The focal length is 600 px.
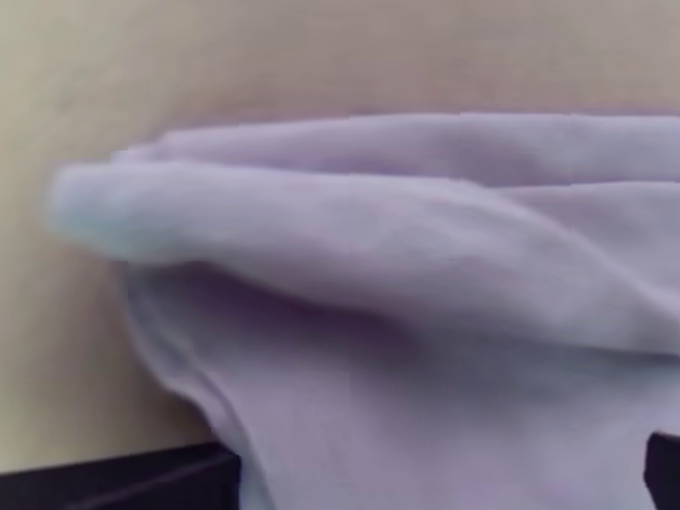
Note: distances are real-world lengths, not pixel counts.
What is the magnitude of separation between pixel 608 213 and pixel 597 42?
0.222 ft

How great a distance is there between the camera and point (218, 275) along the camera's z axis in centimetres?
11.3

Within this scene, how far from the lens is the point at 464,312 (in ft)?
0.391

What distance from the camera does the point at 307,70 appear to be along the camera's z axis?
138 mm

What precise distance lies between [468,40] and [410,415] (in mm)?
100

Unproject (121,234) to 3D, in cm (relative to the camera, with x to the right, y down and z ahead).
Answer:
(-4.0, -0.4, 10.5)

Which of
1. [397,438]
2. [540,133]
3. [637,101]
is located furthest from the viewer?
[637,101]

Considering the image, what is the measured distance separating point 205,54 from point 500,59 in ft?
0.259

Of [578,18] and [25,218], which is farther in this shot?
[578,18]

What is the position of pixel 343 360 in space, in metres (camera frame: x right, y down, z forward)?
(0.000, 0.020, 0.114)

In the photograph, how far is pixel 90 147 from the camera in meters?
0.120

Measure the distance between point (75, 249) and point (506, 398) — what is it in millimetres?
95

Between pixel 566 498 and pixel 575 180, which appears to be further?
pixel 575 180

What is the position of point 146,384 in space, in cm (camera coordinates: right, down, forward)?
(-3.7, 2.3, 10.6)

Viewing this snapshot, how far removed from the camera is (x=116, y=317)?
108 millimetres

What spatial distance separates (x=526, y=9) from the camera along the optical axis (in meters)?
0.163

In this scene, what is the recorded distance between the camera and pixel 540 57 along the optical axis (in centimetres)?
15.9

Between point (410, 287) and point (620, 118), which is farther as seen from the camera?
point (620, 118)

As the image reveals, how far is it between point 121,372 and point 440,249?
66mm

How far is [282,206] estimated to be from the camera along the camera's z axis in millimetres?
111

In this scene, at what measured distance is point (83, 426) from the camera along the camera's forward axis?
10.5 cm

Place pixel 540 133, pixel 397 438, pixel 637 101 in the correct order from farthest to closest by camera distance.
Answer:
pixel 637 101 → pixel 540 133 → pixel 397 438

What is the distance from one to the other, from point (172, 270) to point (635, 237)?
10.9 centimetres
